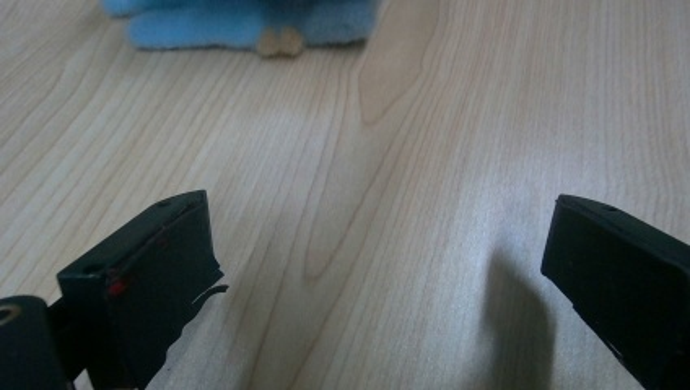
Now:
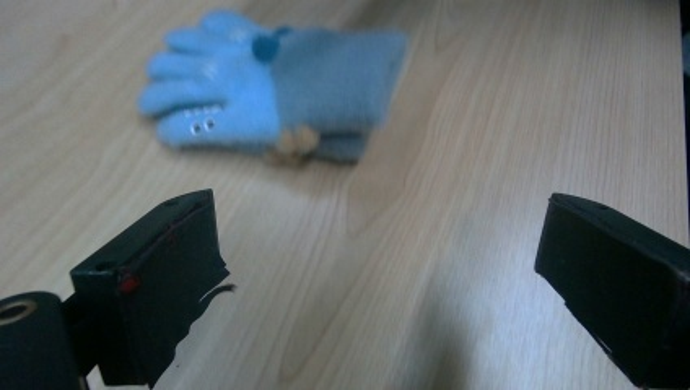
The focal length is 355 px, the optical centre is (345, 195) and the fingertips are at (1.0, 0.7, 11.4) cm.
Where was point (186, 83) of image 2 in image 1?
out of view
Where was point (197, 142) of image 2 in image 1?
[174, 45]
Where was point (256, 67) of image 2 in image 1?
out of view
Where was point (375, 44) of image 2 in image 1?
out of view
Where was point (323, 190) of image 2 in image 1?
[328, 84]
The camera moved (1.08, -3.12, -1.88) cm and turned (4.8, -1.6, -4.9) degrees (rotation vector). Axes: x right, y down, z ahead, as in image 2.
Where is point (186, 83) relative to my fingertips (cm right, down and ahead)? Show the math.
In image 1: out of view, so can't triangulate
Estimated depth ~ 16.9 cm
Right of the camera = (x - centre x) * depth / focal length = (186 - 345) * 16.9 / 355 = -7.6 cm
Down from the camera = (y - centre y) * depth / focal length = (83 - 195) * 16.9 / 355 = -5.3 cm
Offset = (right, down, depth) - fingertips = (-7.6, -5.3, 16.9) - (1.0, 0.7, 11.4) = (-8.6, -6.0, 5.5) cm
Would closing now pinch that exact spot? no
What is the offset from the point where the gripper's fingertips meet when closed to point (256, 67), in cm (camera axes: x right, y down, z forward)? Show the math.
In image 1: out of view, so can't triangulate
Estimated depth ~ 16.7 cm
Right of the camera = (x - centre x) * depth / focal length = (256 - 345) * 16.7 / 355 = -4.2 cm
Down from the camera = (y - centre y) * depth / focal length = (67 - 195) * 16.7 / 355 = -6.0 cm
Offset = (right, down, depth) - fingertips = (-4.2, -6.0, 16.7) - (1.0, 0.7, 11.4) = (-5.2, -6.7, 5.3) cm
Would closing now pinch that exact spot? no
